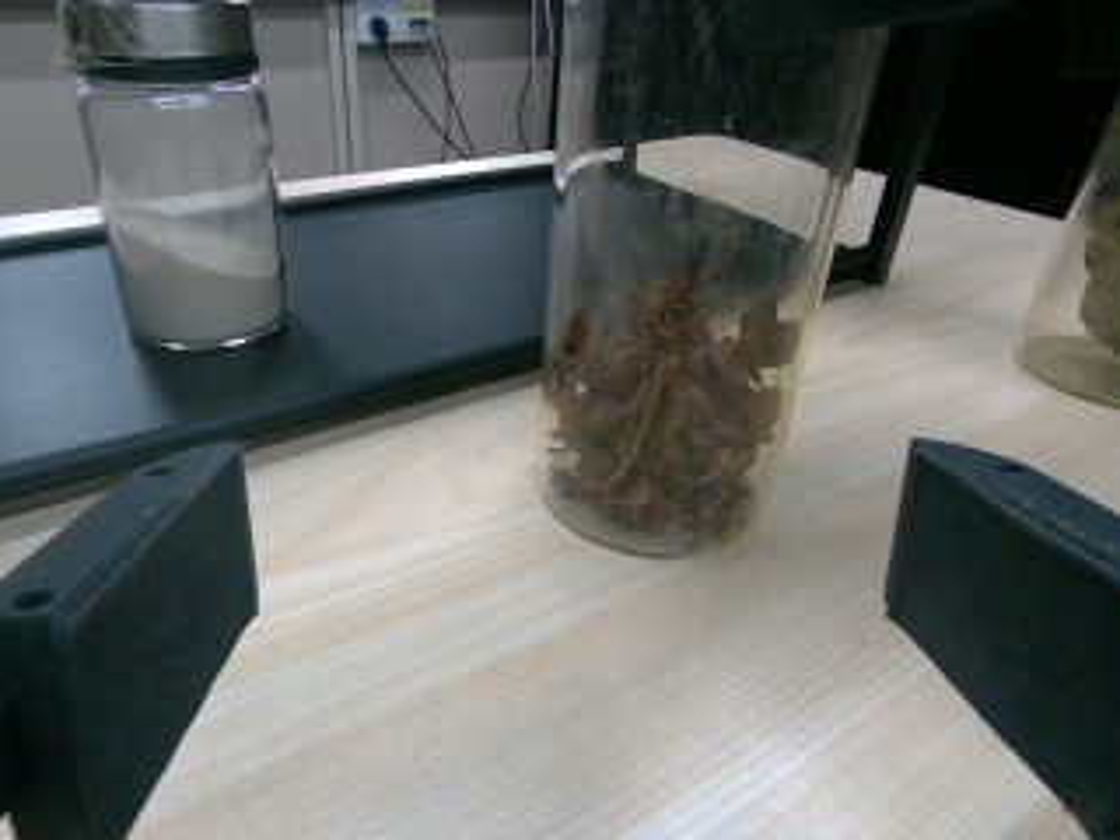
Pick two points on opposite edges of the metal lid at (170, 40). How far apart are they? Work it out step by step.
True span ≈ 5.2 cm
Edges: (64, 40), (250, 40)
Apparent span = 250 − 64 = 186 px
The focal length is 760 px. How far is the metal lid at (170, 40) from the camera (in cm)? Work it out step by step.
Distance from the camera = focal length × true span ÷ apparent span = 760 × 5.2 ÷ 186 = 21.2 cm
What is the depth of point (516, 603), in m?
0.180
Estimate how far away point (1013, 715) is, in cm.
8.1
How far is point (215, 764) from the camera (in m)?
0.141
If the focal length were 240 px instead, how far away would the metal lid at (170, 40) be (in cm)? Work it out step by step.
Distance from the camera = focal length × true span ÷ apparent span = 240 × 5.2 ÷ 186 = 6.7 cm
